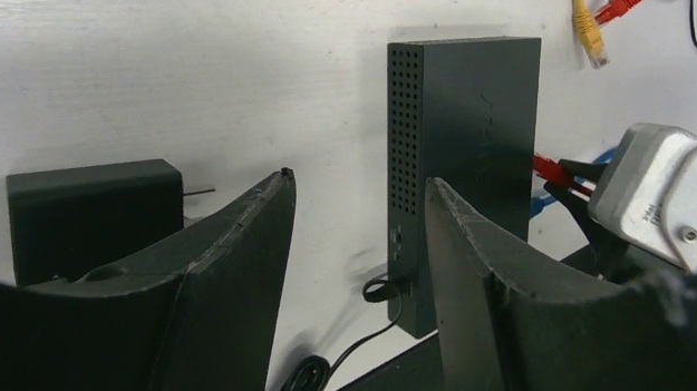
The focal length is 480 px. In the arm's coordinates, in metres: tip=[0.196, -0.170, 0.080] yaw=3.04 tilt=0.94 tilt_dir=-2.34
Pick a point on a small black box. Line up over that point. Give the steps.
Small black box: pixel (94, 213)
Spot straight below the gripper: (249, 142)
Gap right in the picture ≈ -0.064 m
Gap up in the picture ≈ -0.010 m
Picture right, in the arm's axes = (cos(yaw), sin(yaw)) = (cos(3.04), sin(3.04)) = (-0.995, 0.101)
Picture up, in the arm's axes = (-sin(yaw), cos(yaw)) = (-0.101, -0.995)
Move = gap right × picture right + gap up × picture up = -0.064 × (-0.995, 0.101) + (-0.010) × (-0.101, -0.995) = (0.065, 0.003) m
Target = tip + move = (0.196, -0.170) + (0.065, 0.003) = (0.261, -0.167) m
Length of the move = √(0.065² + 0.003²) = 0.065 m
Already lined up (within 0.02 m)? 0.065 ≥ 0.02, so no
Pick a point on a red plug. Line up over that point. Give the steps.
Red plug: pixel (552, 170)
Spot straight below the gripper: (249, 142)
Gap right in the picture ≈ 0.192 m
Gap up in the picture ≈ -0.041 m
Picture right, in the arm's axes = (cos(yaw), sin(yaw)) = (cos(3.04), sin(3.04)) = (-0.995, 0.101)
Picture up, in the arm's axes = (-sin(yaw), cos(yaw)) = (-0.101, -0.995)
Move = gap right × picture right + gap up × picture up = 0.192 × (-0.995, 0.101) + (-0.041) × (-0.101, -0.995) = (-0.187, 0.060) m
Target = tip + move = (0.196, -0.170) + (-0.187, 0.060) = (0.009, -0.110) m
Length of the move = √((-0.187)² + 0.060²) = 0.196 m
Already lined up (within 0.02 m)? 0.196 ≥ 0.02, so no
